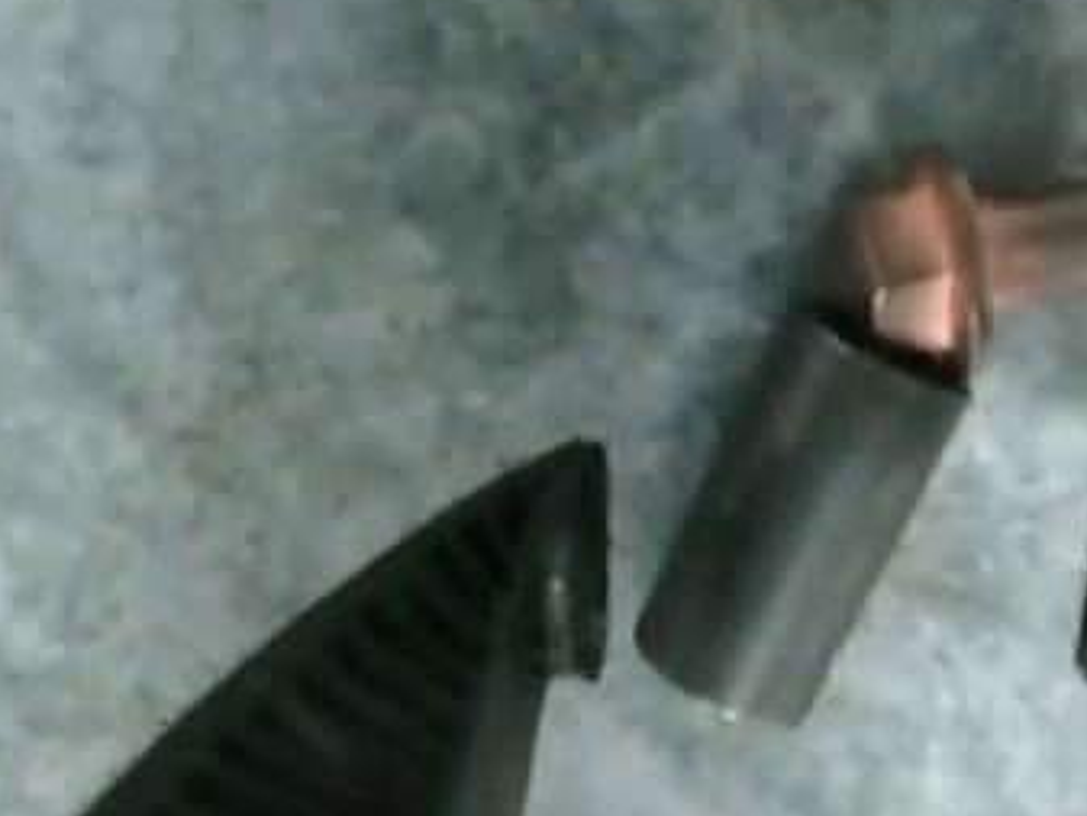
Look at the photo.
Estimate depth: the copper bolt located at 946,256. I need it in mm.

That's 118 mm.

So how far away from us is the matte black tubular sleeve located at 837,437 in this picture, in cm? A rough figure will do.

Roughly 12 cm from the viewpoint.

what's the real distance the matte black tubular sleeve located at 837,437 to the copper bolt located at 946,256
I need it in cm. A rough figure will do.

I'd say 2 cm.

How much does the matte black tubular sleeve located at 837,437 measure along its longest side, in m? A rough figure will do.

0.03 m or so.

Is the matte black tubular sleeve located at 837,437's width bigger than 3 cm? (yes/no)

No.

